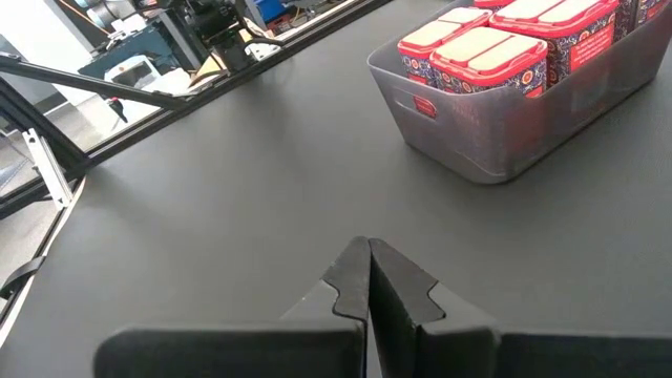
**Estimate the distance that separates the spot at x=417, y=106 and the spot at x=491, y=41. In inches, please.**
Around 2.4 inches.

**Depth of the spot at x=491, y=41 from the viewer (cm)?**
Around 21.8 centimetres.

